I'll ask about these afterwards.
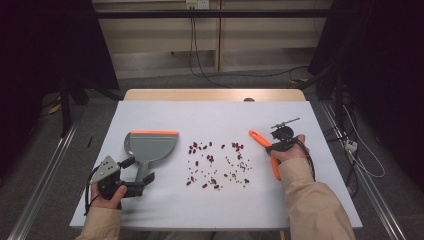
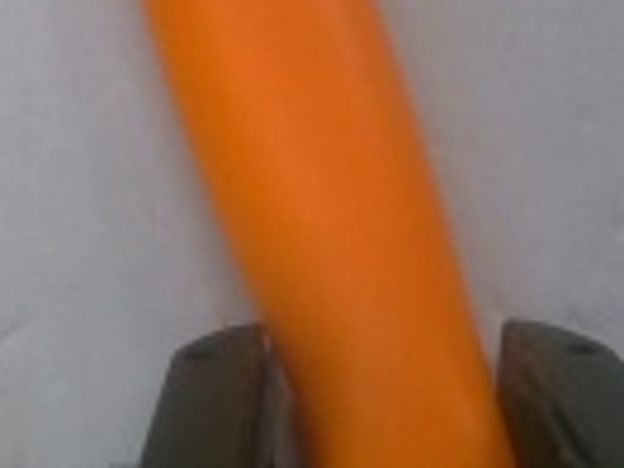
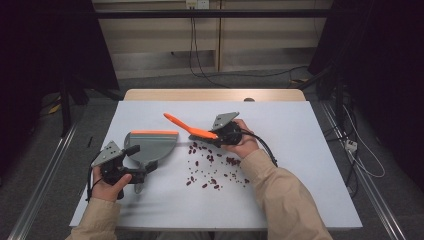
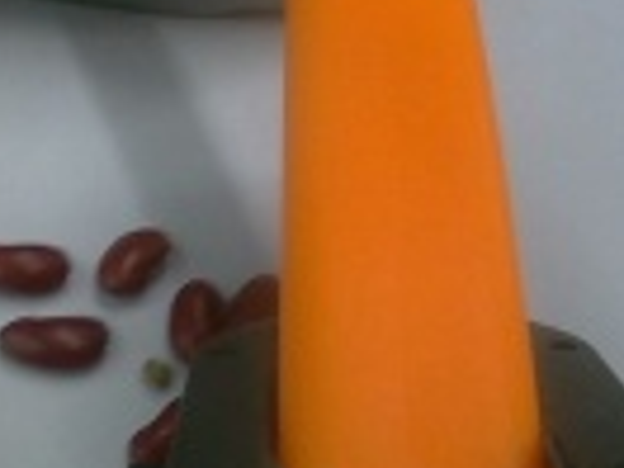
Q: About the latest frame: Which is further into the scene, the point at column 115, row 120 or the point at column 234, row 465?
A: The point at column 115, row 120
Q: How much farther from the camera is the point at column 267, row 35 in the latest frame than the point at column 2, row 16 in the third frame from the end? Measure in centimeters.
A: 8.5 cm
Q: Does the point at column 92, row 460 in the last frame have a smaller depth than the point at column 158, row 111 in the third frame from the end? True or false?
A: False
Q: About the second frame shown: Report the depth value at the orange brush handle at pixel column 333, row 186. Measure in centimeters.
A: 8.6 cm
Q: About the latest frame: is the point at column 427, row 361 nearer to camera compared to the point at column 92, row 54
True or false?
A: True
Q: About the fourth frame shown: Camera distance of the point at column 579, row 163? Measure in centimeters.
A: 20.6 cm
